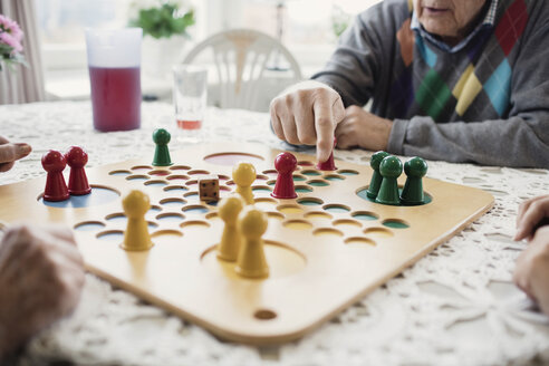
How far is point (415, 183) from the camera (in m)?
0.706
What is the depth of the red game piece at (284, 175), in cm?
71.0
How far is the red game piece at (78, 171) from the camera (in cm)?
70.3
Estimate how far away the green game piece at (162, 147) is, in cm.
85.1
